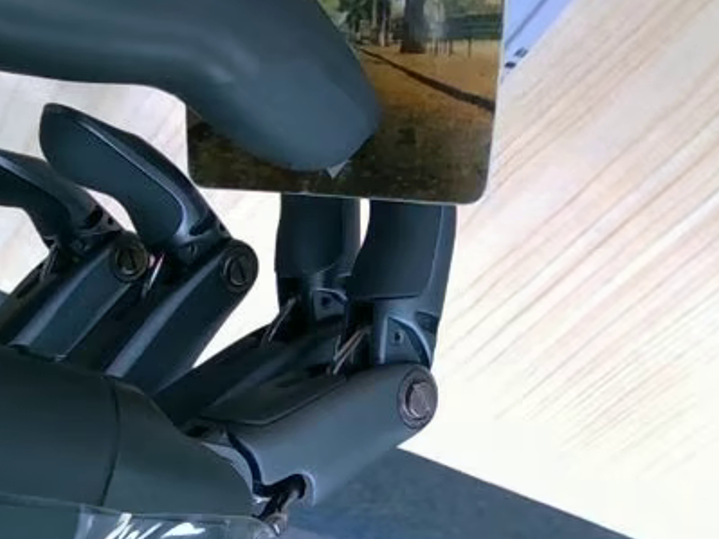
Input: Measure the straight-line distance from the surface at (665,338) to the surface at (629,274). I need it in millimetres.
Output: That's roughly 37 millimetres.
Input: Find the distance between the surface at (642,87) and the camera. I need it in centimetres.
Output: It's 21.2 centimetres away.
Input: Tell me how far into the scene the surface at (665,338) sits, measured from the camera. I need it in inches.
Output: 10.9 inches or so.
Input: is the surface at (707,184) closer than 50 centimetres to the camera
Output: yes
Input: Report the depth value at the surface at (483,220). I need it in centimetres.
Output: It's 23.7 centimetres away.
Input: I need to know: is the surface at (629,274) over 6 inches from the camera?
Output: yes
